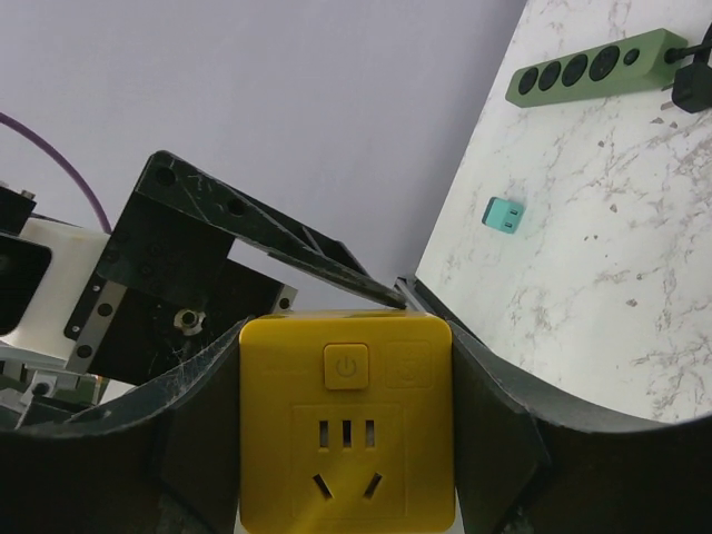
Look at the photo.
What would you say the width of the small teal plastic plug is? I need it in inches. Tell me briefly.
Approximately 1.8 inches.
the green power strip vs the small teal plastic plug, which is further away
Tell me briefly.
The small teal plastic plug.
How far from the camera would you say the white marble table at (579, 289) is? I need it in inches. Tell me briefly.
Close to 18.2 inches.
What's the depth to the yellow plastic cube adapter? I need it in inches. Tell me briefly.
The depth is 4.5 inches.
